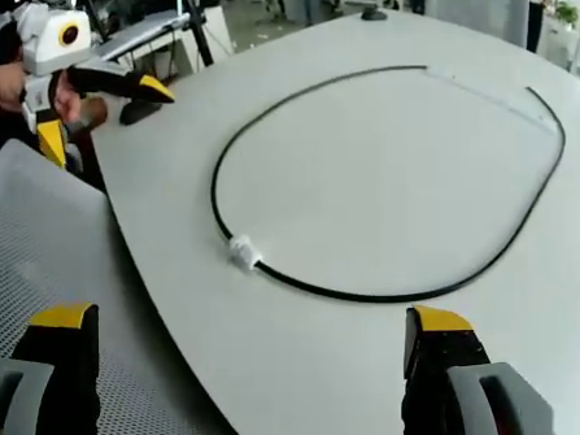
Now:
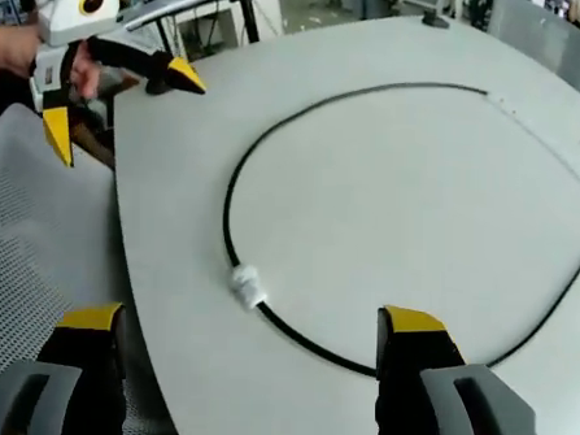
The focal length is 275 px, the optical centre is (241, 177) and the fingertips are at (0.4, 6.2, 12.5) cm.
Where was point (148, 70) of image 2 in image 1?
[122, 90]
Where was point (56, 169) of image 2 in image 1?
[54, 194]
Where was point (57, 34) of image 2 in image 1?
[42, 64]
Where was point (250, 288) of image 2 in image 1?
[247, 252]
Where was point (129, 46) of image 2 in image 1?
[103, 71]
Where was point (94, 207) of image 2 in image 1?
[92, 224]
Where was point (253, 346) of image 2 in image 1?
[259, 299]
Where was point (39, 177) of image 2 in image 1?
[40, 202]
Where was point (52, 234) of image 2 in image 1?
[60, 250]
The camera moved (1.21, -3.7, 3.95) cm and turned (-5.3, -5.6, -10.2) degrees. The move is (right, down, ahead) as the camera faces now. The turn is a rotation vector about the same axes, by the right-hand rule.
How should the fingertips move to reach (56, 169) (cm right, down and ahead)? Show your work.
In image 1: (54, 194)
Lens distortion: large, but it mostly cancels out here
Without the rotation = (54, 194) rotated by (5.3, 5.6, 10.2) degrees = (92, 139)
Parallax in x = 92 - 56 = 36 px
Pixels from centre = 92 - 241 = -149 px
Depth = (focal length * move right - pixels from centre * move ahead) / parallax = (275 * 1.21 - (-149) * 3.95) / 36 = (332.75 - (-588.55)) / 36 = 921.3 / 36 = 25.6 cm
Right of the camera ≈ -20.6 cm
Down from the camera ≈ -0.9 cm
Offset = (right, down, depth) - fingertips = (-20.6, -0.9, 25.6) - (0.4, 6.2, 12.5) = (-21.0, -7.1, 13.1) cm
Between the fingers? no
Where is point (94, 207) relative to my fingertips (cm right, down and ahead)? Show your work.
In image 1: (92, 224)
Lens distortion: large, but it mostly cancels out here
Without the rotation = (92, 224) rotated by (5.3, 5.6, 10.2) degrees = (123, 173)
Parallax in y = 173 - 207 = -34 px
Pixels from centre = 173 - 177 = -4 px
Depth = (focal length * move down - pixels from centre * move ahead) / parallax = (275 * (-3.7) - (-4) * 3.95) / (-34) = (-1017.5 - (-15.8)) / (-34) = -1001.7 / (-34) = 29.5 cm
Right of the camera ≈ -17.7 cm
Down from the camera ≈ 3.5 cm
Offset = (right, down, depth) - fingertips = (-17.7, 3.5, 29.5) - (0.4, 6.2, 12.5) = (-18.1, -2.7, 17.0) cm
Between the fingers? no
